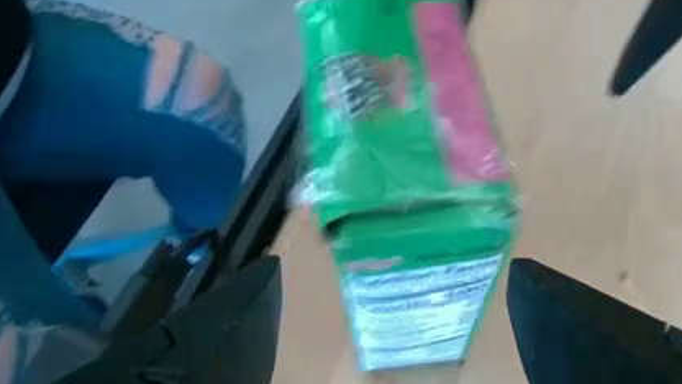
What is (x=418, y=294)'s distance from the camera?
12.9 cm

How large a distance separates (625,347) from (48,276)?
61.7 centimetres

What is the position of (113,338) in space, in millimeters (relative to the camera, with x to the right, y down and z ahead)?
(-76, 49, 179)

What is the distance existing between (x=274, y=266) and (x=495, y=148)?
53 mm

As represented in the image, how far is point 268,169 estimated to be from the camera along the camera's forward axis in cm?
26.7

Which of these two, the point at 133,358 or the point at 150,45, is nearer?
the point at 133,358

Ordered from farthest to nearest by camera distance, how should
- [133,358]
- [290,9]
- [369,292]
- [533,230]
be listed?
[290,9] > [533,230] > [369,292] > [133,358]

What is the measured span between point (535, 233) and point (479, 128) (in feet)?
0.43

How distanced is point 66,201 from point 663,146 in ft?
2.27

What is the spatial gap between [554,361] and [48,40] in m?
0.68

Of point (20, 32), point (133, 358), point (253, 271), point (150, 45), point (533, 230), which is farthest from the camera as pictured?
point (150, 45)

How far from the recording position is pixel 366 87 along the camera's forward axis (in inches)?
4.80

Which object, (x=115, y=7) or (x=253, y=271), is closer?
(x=253, y=271)

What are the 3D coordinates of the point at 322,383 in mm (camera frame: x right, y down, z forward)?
(-7, 76, 212)

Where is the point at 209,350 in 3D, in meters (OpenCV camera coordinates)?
(-0.017, 0.020, 0.067)

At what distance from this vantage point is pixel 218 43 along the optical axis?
1.50 m

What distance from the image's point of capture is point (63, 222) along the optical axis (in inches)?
27.32

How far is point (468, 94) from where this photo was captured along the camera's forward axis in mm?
121

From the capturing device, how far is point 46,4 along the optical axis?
0.65 meters

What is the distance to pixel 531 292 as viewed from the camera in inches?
3.70

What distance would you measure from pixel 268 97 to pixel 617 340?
4.381 ft

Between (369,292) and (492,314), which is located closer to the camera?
(369,292)

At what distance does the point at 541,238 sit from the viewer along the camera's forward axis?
0.752 ft
